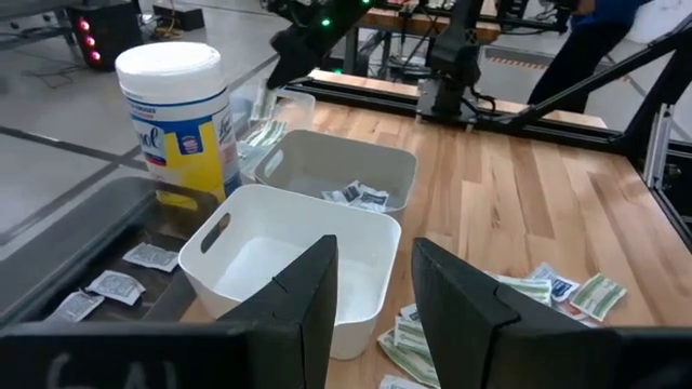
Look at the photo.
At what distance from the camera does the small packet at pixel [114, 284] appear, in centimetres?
Around 37.2 cm.
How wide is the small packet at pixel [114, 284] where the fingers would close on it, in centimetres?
roughly 2.8 cm
